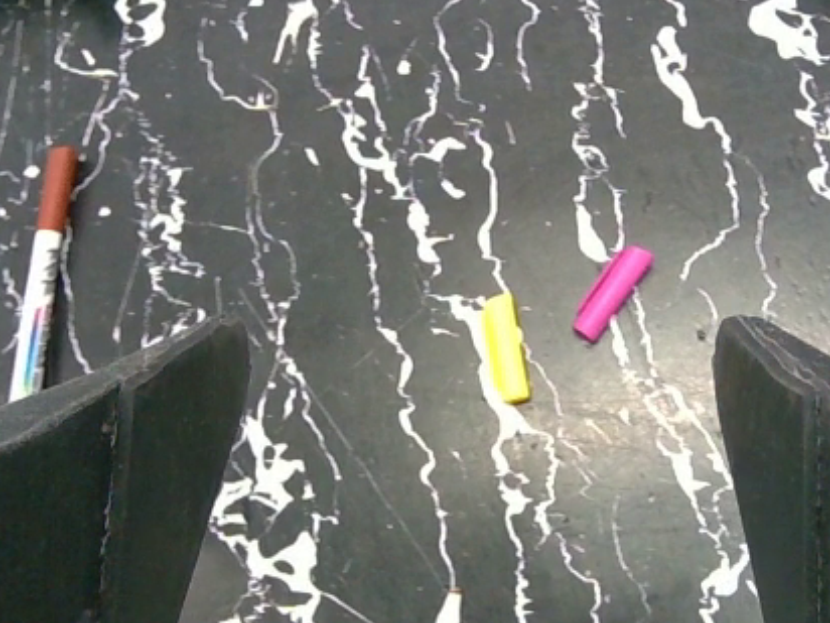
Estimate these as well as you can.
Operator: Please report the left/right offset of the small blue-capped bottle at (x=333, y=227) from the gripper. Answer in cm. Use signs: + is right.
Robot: Small blue-capped bottle not found
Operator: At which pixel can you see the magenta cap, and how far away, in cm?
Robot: (x=611, y=293), 31.2 cm
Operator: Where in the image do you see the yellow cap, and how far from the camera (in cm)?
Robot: (x=508, y=349), 31.2 cm
